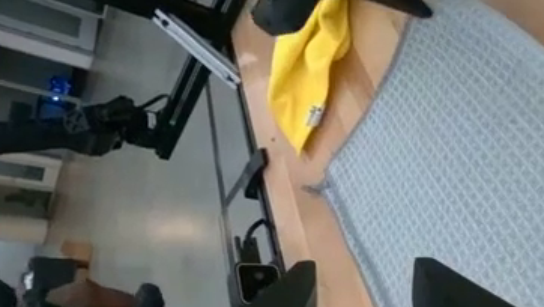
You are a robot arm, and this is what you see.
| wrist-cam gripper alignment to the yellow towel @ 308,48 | left by 0.02 m and up by 0.02 m |
